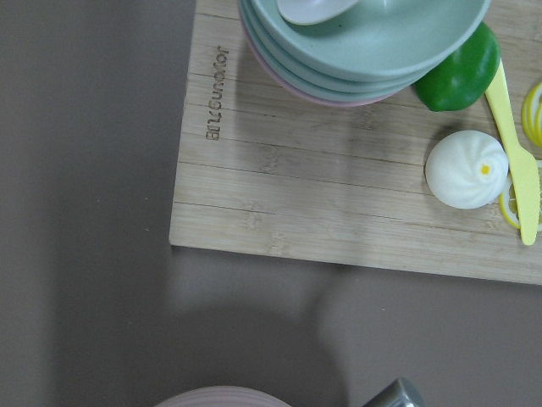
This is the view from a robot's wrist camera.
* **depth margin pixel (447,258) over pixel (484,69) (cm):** 5.4
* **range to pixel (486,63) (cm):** 26.6
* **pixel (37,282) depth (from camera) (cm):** 30.6
